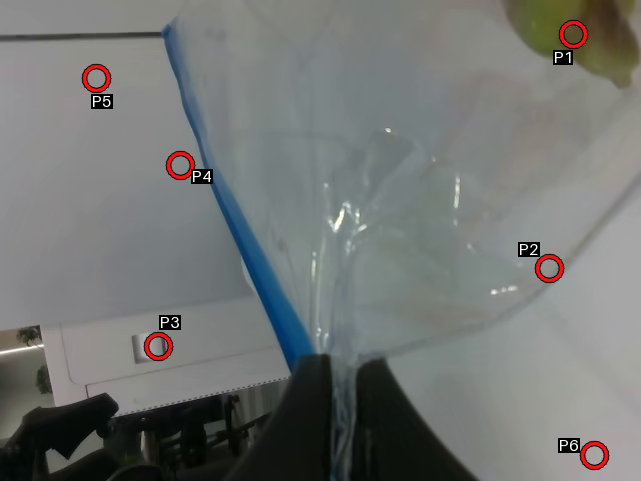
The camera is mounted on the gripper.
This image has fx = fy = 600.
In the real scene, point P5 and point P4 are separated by 15.7 cm, point to point.
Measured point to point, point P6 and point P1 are 17.8 cm apart.
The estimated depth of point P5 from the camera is 70.0 cm.
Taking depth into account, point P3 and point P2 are 140.3 cm apart.
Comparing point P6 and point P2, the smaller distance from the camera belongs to point P6.
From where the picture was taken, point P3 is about 155.4 cm away.
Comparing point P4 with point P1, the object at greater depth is point P4.
